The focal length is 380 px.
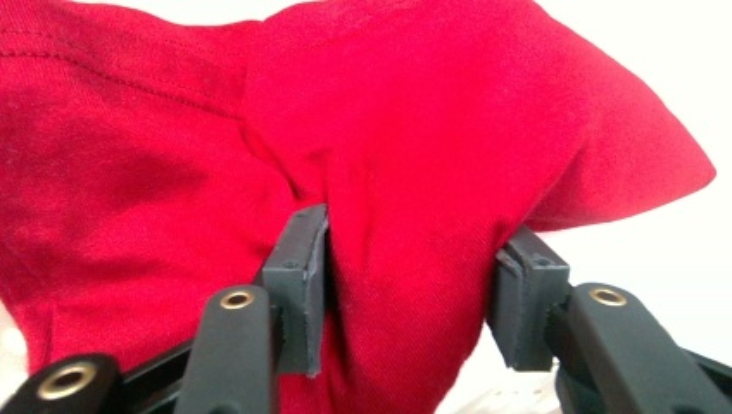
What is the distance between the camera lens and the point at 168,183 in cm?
9.6

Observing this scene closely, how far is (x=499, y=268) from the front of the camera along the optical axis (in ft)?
0.25

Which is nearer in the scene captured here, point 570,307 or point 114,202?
point 570,307

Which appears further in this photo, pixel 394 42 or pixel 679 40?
pixel 679 40

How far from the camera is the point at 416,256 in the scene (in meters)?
0.08

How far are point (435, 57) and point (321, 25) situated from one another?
43mm

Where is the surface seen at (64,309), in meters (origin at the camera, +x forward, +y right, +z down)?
(0.087, -0.070, 0.024)

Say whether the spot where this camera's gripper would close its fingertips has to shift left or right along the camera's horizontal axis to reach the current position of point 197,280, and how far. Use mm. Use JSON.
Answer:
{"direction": "left", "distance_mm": 49}

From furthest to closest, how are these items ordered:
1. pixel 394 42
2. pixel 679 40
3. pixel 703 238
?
pixel 679 40 > pixel 703 238 > pixel 394 42

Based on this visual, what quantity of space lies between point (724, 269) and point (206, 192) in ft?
0.68

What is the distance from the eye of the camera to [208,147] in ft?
0.33

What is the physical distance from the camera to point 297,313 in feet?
0.23

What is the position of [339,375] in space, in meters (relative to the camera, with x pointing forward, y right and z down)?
(0.083, -0.006, 0.038)

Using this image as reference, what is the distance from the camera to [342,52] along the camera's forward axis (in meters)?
0.12

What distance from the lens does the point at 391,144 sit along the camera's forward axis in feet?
0.32

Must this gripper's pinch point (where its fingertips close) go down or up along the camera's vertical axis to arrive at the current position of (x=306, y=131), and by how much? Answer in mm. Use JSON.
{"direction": "up", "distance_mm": 28}

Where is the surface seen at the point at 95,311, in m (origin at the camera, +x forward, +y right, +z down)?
(0.086, -0.062, 0.024)

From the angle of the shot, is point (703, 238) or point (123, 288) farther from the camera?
point (703, 238)

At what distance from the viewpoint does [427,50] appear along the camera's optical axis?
0.351 ft

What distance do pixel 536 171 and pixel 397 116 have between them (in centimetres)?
3.9

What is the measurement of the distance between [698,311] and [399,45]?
160 millimetres

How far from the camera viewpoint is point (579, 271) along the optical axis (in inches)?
6.33

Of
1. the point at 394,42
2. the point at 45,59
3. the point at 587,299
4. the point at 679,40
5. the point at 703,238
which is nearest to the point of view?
the point at 587,299

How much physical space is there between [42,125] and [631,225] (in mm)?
214

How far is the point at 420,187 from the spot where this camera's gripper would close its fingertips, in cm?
2.8

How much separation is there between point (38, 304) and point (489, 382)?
0.463 ft

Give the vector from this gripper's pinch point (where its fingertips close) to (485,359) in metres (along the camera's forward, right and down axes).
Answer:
(0.032, 0.038, 0.053)
